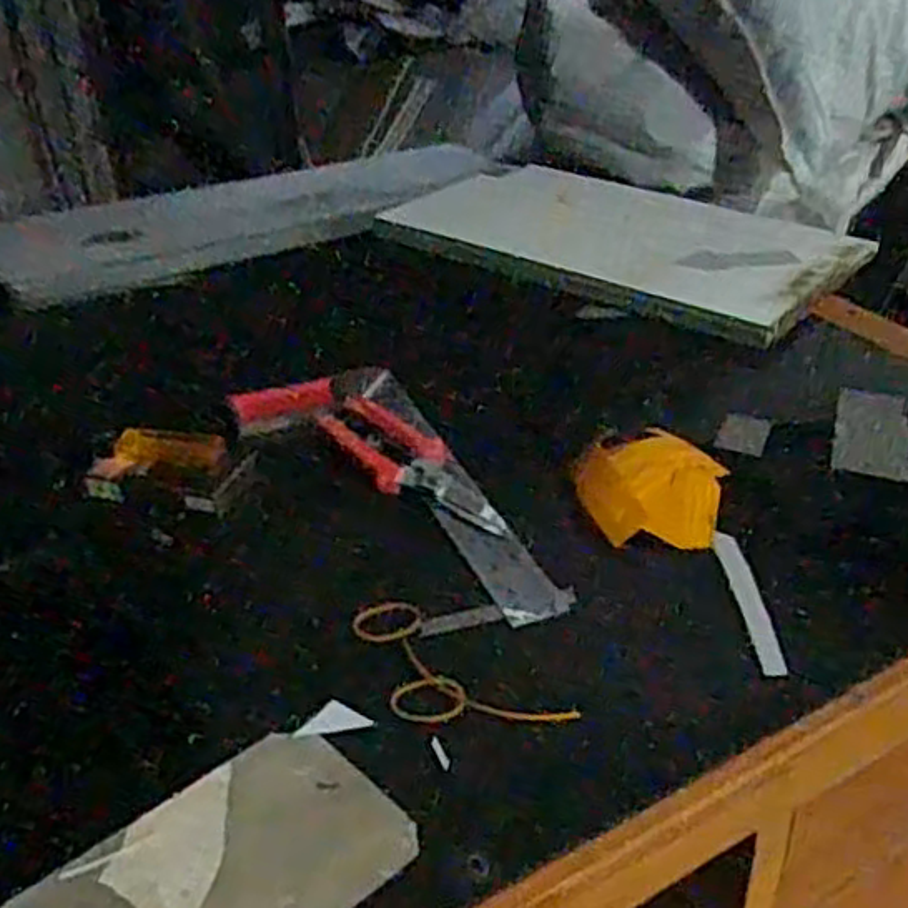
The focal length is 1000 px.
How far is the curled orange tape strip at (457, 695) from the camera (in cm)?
50.6
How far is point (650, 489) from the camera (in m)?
0.62
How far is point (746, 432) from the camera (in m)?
0.73
